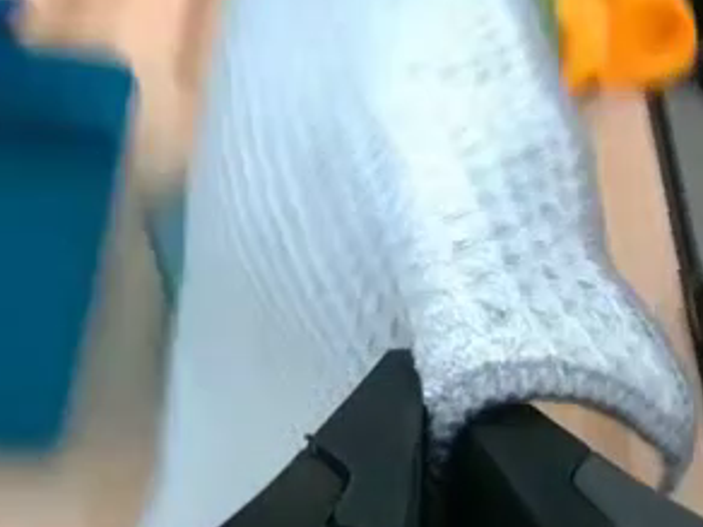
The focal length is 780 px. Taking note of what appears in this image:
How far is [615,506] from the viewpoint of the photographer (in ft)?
0.208

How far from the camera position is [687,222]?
62.8 centimetres

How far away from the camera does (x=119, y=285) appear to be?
0.500 metres

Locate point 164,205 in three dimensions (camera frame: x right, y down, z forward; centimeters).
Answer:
(-12.7, -4.0, 53.2)

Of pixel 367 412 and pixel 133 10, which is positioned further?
pixel 133 10

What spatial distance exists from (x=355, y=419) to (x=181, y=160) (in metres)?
0.493

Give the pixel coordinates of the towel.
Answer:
(528, 350)

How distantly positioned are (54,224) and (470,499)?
0.474 meters

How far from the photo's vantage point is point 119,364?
1.564ft

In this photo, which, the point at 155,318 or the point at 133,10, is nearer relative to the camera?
the point at 155,318

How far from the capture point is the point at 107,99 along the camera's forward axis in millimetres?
518

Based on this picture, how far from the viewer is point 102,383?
469mm

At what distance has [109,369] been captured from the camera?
474mm

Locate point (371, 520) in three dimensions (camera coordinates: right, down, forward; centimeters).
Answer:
(0.2, 2.0, 6.1)

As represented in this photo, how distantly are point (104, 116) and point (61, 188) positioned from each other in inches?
2.24

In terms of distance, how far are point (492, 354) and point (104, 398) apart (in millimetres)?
415

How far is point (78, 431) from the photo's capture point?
1.489 ft
